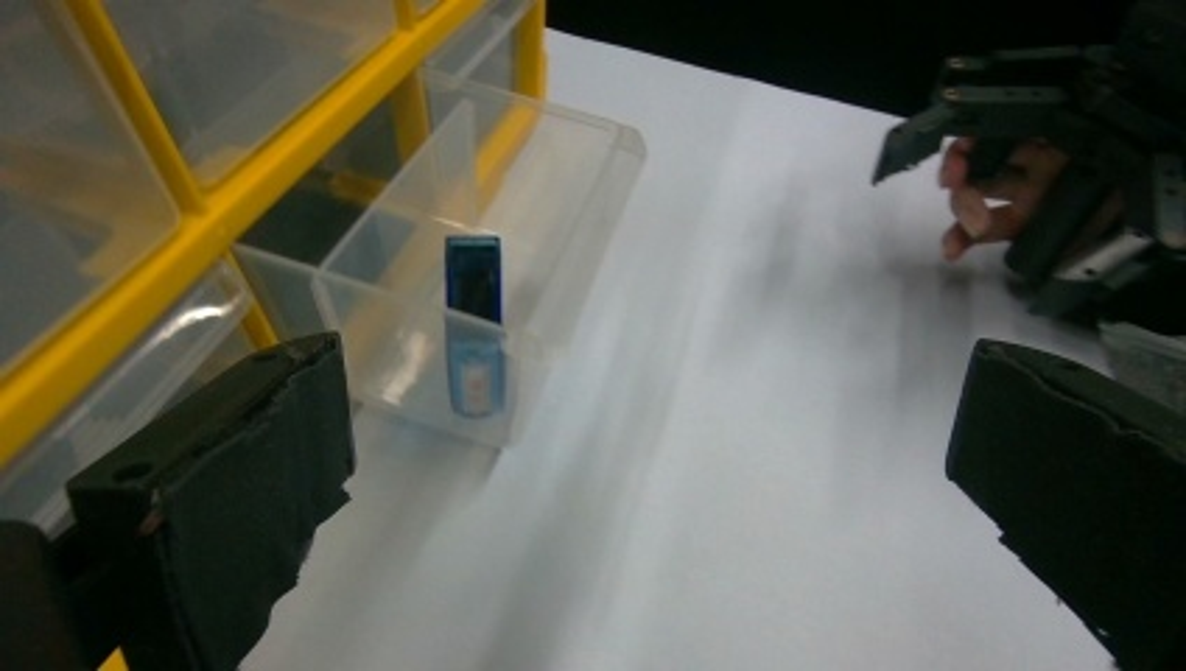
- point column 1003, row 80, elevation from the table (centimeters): 12
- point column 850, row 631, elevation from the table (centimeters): 0
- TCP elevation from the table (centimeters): 15
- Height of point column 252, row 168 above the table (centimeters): 12
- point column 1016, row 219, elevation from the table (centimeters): 5
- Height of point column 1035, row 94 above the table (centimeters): 12
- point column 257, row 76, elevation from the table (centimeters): 14
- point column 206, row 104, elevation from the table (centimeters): 14
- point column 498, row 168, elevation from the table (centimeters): 7
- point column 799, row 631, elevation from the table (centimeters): 0
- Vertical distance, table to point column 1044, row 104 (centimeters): 12
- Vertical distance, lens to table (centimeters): 24
